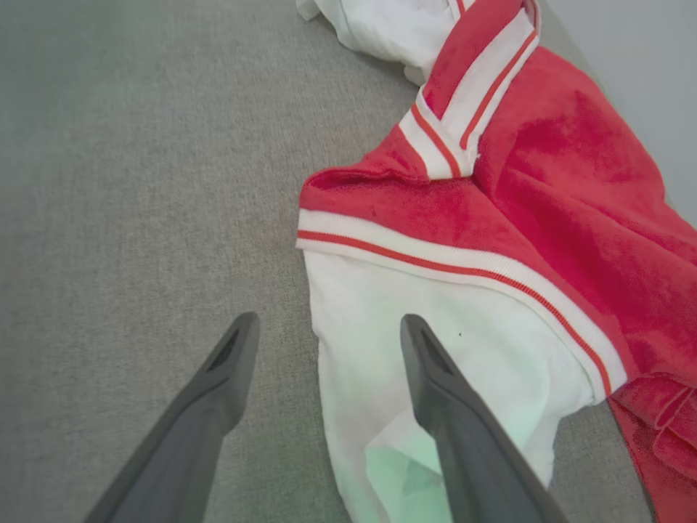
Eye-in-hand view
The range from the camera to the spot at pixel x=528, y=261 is 5.8 in.
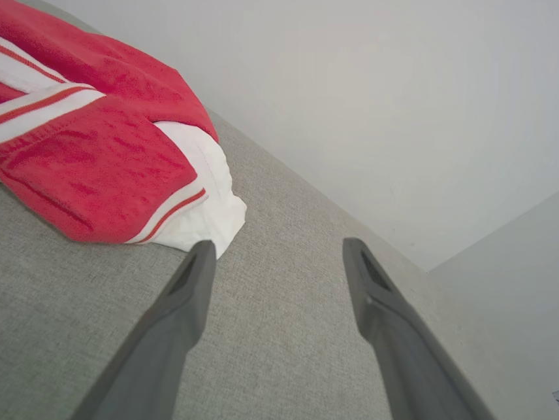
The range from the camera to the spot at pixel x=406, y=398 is 2.4 in.
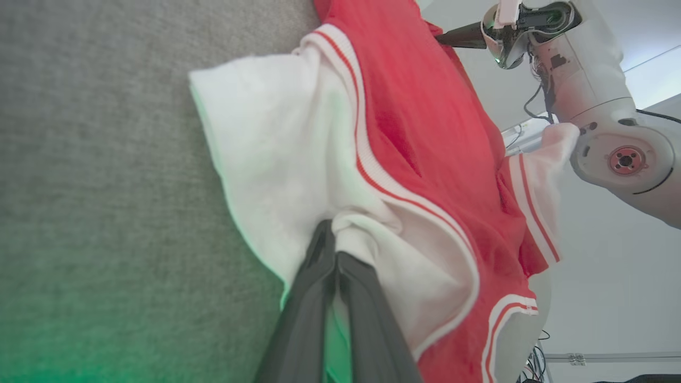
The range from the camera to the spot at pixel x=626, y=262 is 35.3 in.
